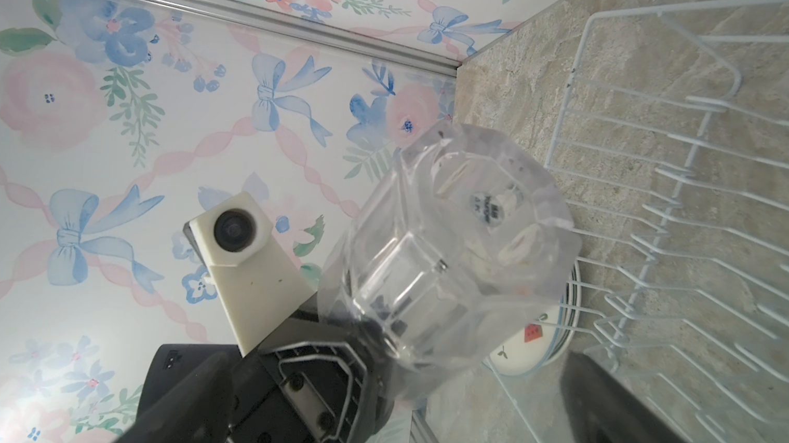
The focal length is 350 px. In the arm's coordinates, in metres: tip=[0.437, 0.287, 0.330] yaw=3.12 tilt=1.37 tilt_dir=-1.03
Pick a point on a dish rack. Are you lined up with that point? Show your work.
Dish rack: pixel (773, 267)
Going straight down, the gripper lands at: (478, 373)
Offset right in the image ≈ -0.037 m, ignoring height (the point only appears right of the landing spot because of the viewpoint)
Offset up in the image ≈ 0.065 m
Image right, in the arm's axes = (cos(yaw), sin(yaw)) = (cos(3.12), sin(3.12)) = (-1.000, 0.022)
Image up, in the arm's axes = (-sin(yaw), cos(yaw)) = (-0.022, -1.000)
Move = offset right · image right + offset up · image up = -0.037 · (-1.000, 0.022) + 0.065 · (-0.022, -1.000) = (0.036, -0.066) m
Target = tip + move = (0.437, 0.287) + (0.036, -0.066) = (0.473, 0.221) m
Distance to move = √(0.036² + (-0.066)²) = 0.075 m
Lined up (within 0.02 m)? 0.075 ≥ 0.02, so no
